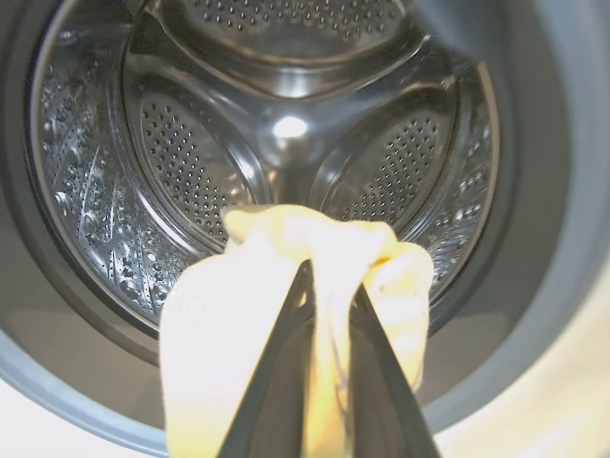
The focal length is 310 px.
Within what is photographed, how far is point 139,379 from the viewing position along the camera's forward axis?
223 mm

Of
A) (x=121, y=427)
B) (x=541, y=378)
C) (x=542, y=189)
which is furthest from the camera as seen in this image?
(x=121, y=427)

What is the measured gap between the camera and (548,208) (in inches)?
4.70

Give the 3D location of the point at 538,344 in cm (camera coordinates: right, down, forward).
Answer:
(11.6, 5.8, 14.5)

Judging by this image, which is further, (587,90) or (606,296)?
(606,296)

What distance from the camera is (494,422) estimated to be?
0.571 feet

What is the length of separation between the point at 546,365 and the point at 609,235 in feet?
0.254

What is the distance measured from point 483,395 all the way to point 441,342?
3.4cm

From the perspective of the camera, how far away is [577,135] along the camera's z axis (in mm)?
102

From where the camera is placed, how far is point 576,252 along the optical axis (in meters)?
0.122

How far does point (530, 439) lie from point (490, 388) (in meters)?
0.060

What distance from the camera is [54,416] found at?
0.611 ft

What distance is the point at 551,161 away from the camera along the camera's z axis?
110mm

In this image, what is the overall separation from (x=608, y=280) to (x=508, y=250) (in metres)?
0.046

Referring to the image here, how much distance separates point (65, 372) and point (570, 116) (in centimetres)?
28.3

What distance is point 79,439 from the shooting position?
0.195 meters

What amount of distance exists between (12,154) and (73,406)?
0.484 feet

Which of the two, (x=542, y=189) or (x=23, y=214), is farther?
(x=23, y=214)

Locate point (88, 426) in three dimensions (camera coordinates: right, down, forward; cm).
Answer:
(-13.0, 11.9, 19.2)

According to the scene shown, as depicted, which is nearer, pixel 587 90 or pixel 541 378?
pixel 587 90

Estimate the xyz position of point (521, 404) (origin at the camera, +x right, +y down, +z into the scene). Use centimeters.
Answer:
(12.3, 10.1, 16.7)

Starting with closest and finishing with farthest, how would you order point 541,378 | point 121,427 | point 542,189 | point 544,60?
point 544,60 → point 542,189 → point 541,378 → point 121,427

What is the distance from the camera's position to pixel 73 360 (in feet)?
0.651
